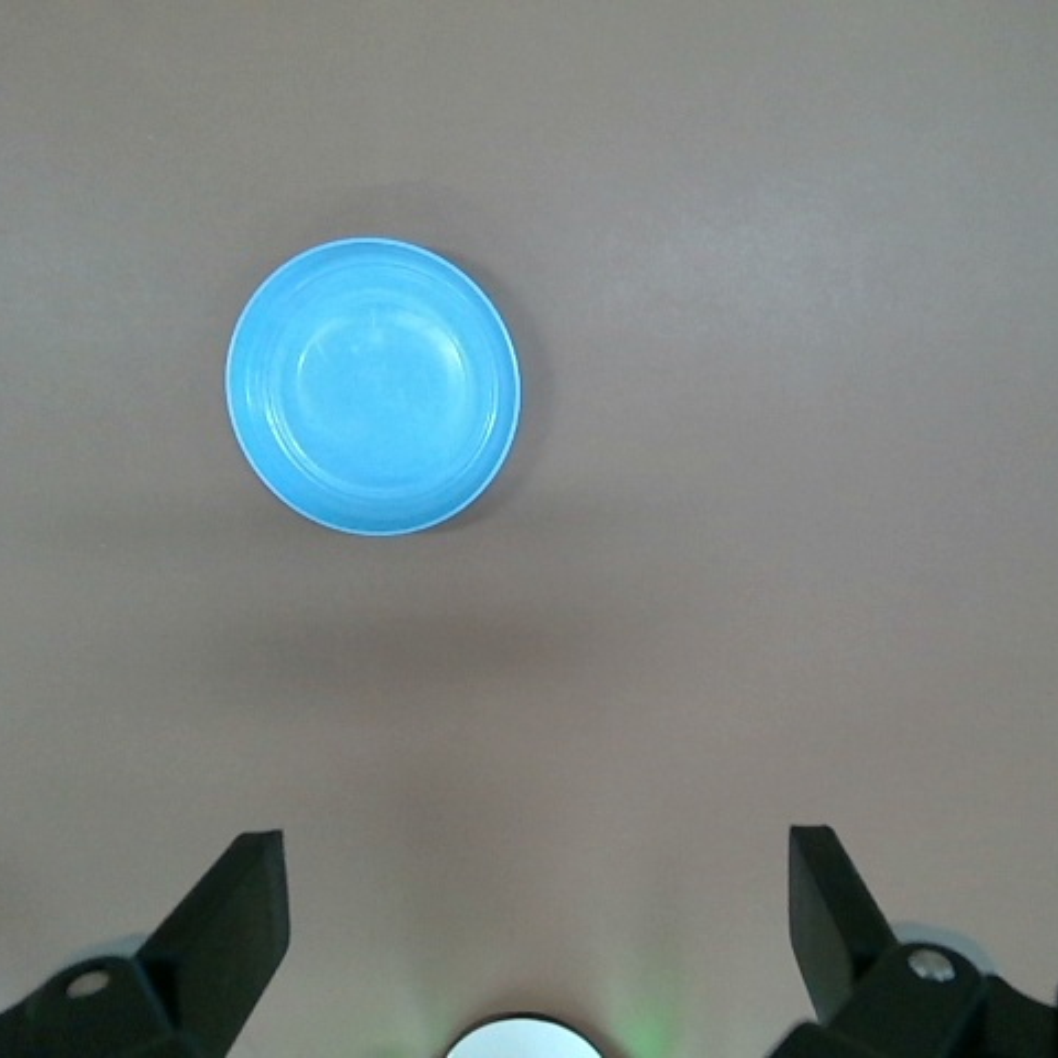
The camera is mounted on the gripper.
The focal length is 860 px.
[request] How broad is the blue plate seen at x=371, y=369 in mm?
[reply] 196 mm.
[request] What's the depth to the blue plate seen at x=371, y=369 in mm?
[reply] 589 mm.
